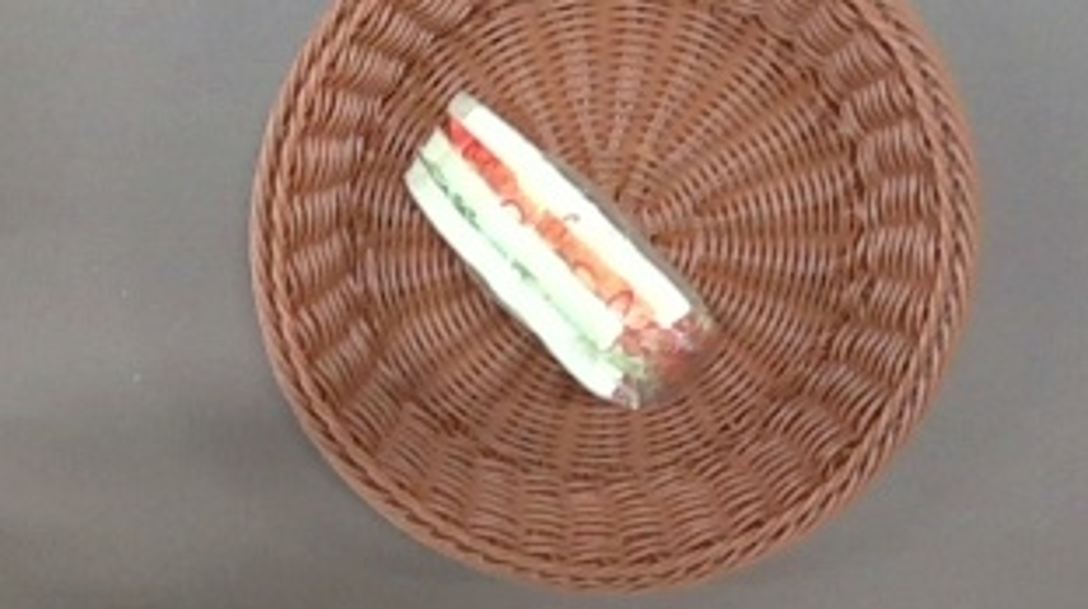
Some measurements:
Question: Choose the object that is smaller in real life, the sandwich or the round basket at <369, 418>.
(A) the round basket
(B) the sandwich
Answer: (B)

Question: Which way, up or down in the image, would the sandwich have to slide to end up at the round basket at <369, 418>?
(A) down
(B) up
Answer: (A)

Question: Give the horizontal direction the round basket at <369, 418> has to move in to be centred in the image.
(A) right
(B) left
Answer: (A)

Question: Across the image, toward the round basket at <369, 418>, which way does the sandwich need to go? Left or right?
(A) left
(B) right
Answer: (A)

